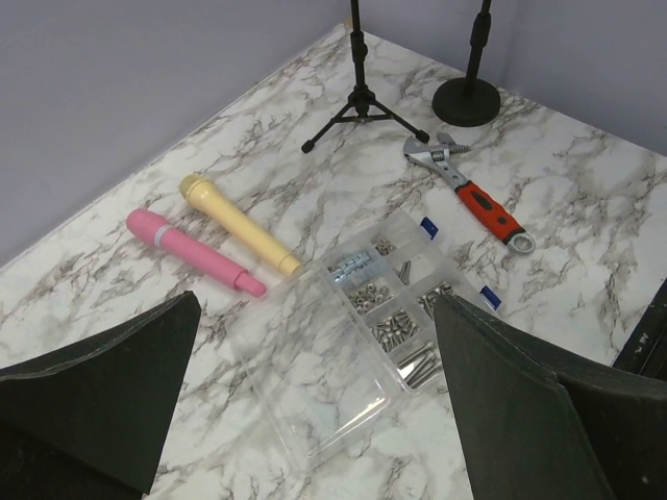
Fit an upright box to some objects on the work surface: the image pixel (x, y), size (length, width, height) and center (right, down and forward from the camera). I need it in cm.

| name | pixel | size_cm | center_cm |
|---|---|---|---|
| red adjustable wrench | [488, 211] | [24.3, 8.3, 1.5] | [20.1, -9.3, 58.4] |
| pink microphone | [151, 228] | [22.5, 3.9, 4.3] | [-18.7, 0.8, 55.4] |
| yellow microphone | [197, 190] | [21.8, 4.0, 4.6] | [-13.1, -3.3, 57.1] |

